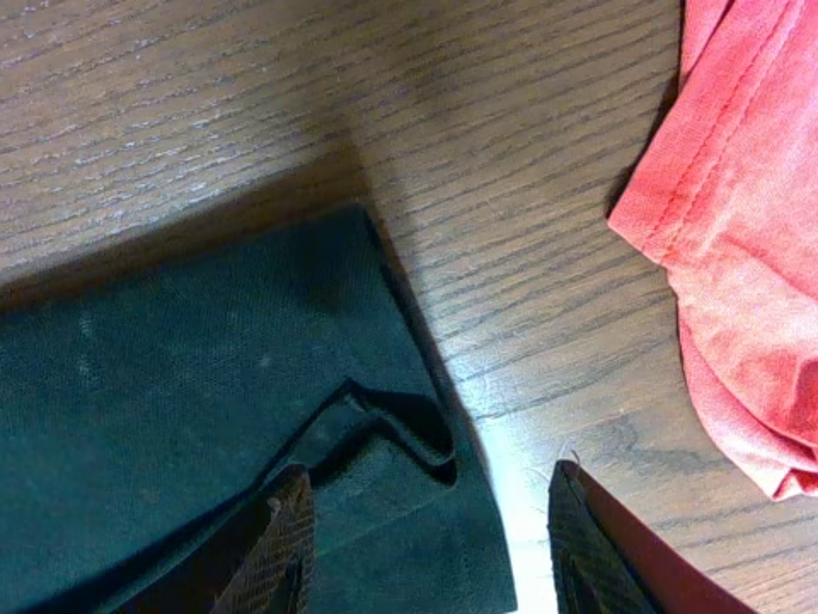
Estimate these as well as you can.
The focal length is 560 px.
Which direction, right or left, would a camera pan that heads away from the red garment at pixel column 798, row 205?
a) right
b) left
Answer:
b)
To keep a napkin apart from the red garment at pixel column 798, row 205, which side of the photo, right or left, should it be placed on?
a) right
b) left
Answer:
b)
